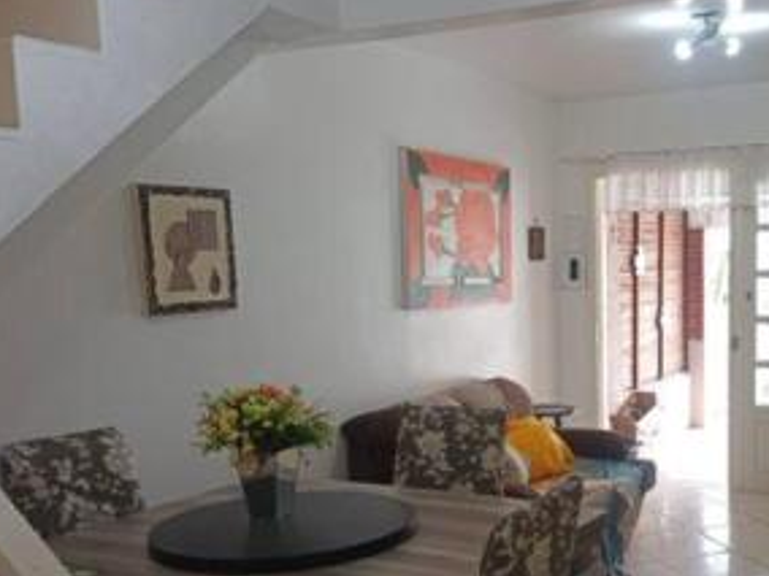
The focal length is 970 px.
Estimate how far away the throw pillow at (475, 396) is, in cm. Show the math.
Edge pixels: (444, 391), (505, 396)
Actual size ≈ 32.3 cm
Size in pixels = sqrt((505 - 444)^2 + (396 - 391)^2) = 61 px
Depth = focal length * actual size / size in pixels = 970 * 32.3 / 61 = 513.6 cm
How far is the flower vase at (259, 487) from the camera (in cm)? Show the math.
Edge pixels: (257, 454), (262, 520)
Actual size ≈ 17.9 cm
Size in pixels = sqrt((262 - 257)^2 + (520 - 454)^2) = 66 px
Depth = focal length * actual size / size in pixels = 970 * 17.9 / 66 = 263.1 cm
